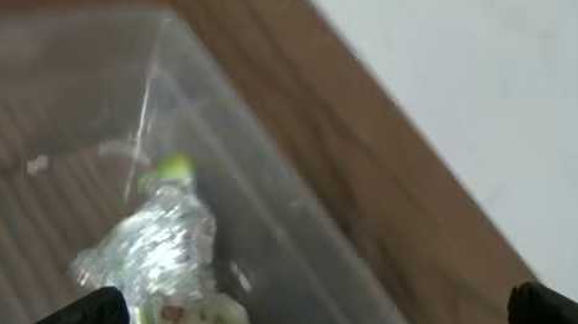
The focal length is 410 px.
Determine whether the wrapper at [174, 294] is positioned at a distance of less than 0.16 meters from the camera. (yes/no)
no
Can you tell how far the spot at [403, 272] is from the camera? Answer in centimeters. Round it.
32 centimeters
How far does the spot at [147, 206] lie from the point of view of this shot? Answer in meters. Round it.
0.24 meters
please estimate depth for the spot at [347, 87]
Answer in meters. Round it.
0.40 meters
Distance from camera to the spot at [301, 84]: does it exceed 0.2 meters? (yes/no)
yes
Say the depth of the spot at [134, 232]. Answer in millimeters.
231 millimeters
